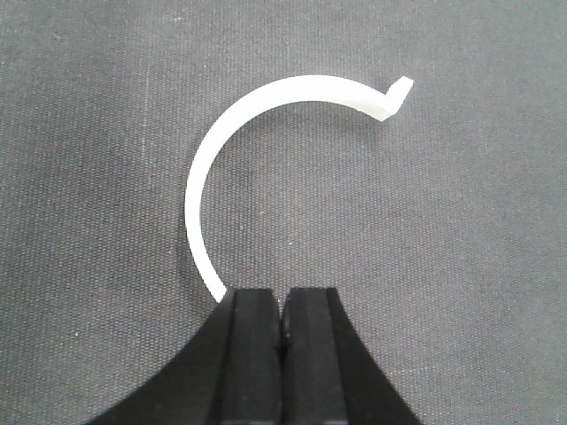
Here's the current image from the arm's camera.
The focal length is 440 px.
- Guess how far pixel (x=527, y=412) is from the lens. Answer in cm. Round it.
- Close to 25 centimeters.
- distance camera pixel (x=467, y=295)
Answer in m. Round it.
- Depth: 0.26 meters.
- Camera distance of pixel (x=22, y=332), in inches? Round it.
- Estimated at 9 inches.
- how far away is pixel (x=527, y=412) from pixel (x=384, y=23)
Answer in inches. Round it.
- Around 10 inches, point to point.
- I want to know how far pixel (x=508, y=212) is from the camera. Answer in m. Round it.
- Roughly 0.28 meters from the viewpoint.
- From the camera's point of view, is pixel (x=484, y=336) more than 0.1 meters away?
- yes
